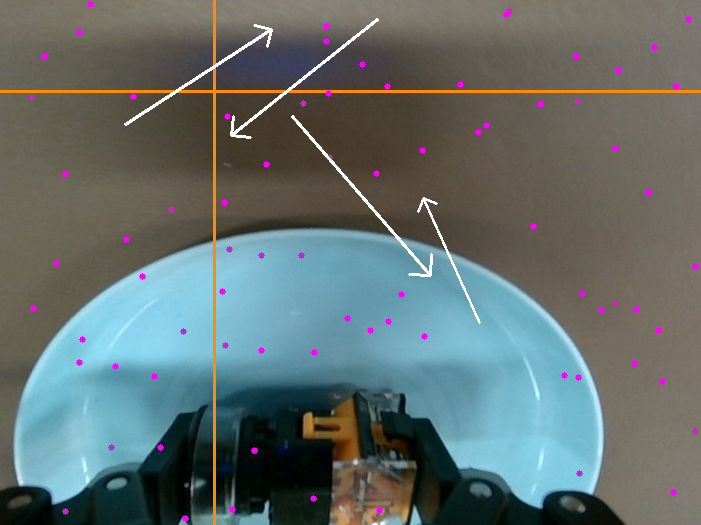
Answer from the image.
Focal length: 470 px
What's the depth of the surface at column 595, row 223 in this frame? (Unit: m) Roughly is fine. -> 0.14
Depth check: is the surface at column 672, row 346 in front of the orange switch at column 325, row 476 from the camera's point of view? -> Nope
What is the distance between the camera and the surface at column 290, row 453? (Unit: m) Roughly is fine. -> 0.13
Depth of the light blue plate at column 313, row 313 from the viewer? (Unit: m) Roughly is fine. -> 0.14
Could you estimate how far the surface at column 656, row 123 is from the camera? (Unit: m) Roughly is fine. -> 0.13
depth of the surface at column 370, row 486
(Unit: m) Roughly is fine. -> 0.13
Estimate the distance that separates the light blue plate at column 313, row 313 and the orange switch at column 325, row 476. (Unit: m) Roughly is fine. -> 0.05
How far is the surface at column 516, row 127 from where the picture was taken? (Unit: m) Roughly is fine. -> 0.12
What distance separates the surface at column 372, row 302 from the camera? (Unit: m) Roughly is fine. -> 0.14
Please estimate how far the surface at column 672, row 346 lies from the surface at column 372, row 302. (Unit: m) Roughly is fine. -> 0.10
